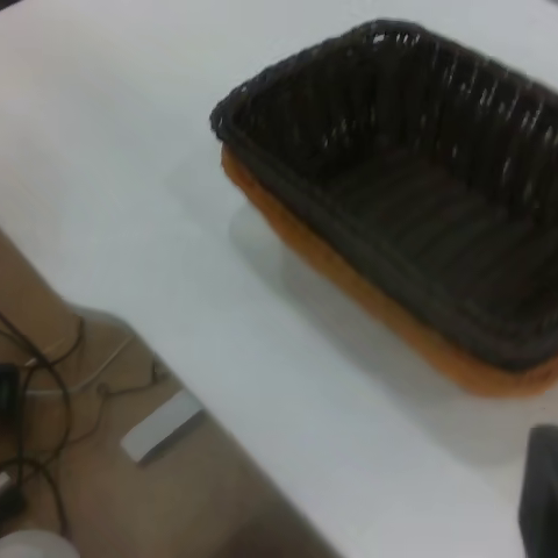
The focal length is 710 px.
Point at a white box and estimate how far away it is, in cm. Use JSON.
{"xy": [159, 426], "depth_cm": 135.9}
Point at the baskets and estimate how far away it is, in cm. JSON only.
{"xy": [466, 245], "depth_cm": 55.4}
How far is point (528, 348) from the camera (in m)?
0.377
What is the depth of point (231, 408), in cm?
50.6
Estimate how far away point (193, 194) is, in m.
0.627
